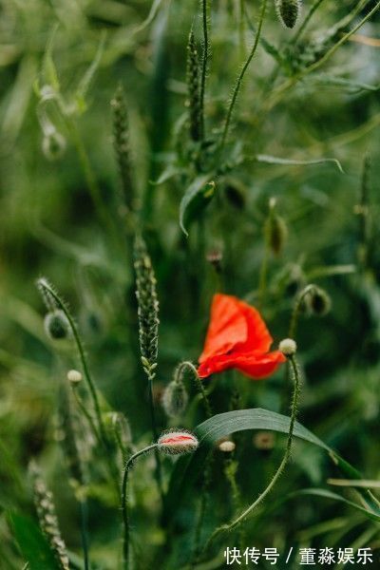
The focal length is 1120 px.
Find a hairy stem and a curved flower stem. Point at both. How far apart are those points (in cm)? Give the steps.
Hairy stem: pixel (280, 465), depth ≈ 61.8 cm
Curved flower stem: pixel (84, 366), depth ≈ 66.0 cm
Difference across the image ≈ 12.4 cm
Depth difference = 66.0 - 61.8 = 4.2 cm
Total distance = √(difference across the image² + depth difference²) = √(12.4² + 4.2²) = 13.1 cm
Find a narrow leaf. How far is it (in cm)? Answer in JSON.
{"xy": [295, 161], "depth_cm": 64.9}
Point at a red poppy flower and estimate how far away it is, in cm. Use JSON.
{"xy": [237, 340], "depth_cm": 66.8}
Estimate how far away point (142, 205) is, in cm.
82.8
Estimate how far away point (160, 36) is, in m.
0.82
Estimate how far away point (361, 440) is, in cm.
83.4
